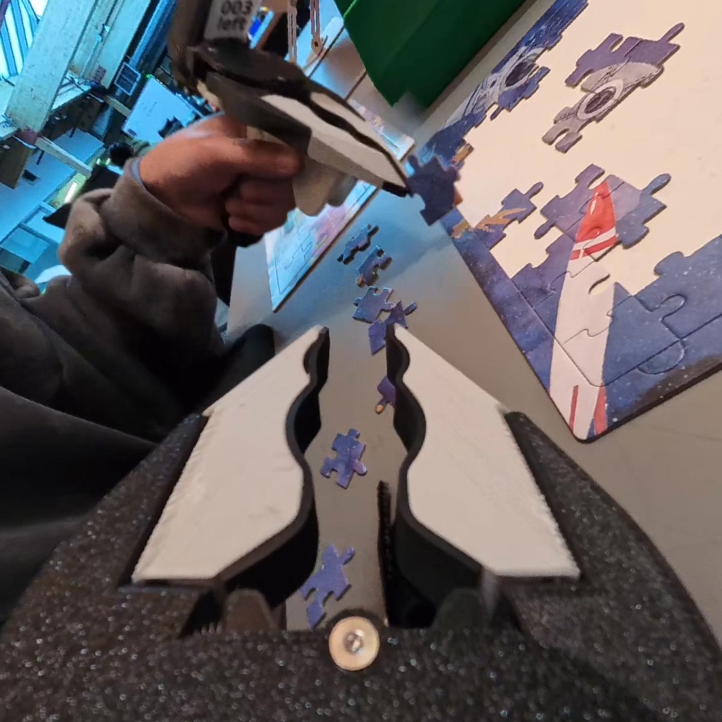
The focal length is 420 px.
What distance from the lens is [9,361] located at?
31.0cm

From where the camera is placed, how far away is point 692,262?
0.511ft

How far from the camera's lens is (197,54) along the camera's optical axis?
0.867 ft

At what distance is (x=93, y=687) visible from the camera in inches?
1.83

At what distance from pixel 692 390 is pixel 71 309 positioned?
41.7 centimetres

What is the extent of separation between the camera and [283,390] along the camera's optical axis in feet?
0.331

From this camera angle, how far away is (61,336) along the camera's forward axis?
0.351 m

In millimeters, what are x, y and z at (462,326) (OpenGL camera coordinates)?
(55, 18, -231)

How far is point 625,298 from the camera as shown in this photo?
0.552 feet

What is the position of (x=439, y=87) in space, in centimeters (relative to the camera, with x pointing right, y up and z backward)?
(7.1, 24.7, -39.0)

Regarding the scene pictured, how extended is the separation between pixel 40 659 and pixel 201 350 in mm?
369

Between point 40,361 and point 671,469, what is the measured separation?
39.3 centimetres

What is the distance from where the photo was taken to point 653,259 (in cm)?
16.9

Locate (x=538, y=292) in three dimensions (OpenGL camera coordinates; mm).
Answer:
(84, 32, -202)

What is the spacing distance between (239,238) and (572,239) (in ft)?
0.818

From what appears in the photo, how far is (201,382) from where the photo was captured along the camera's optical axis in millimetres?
419
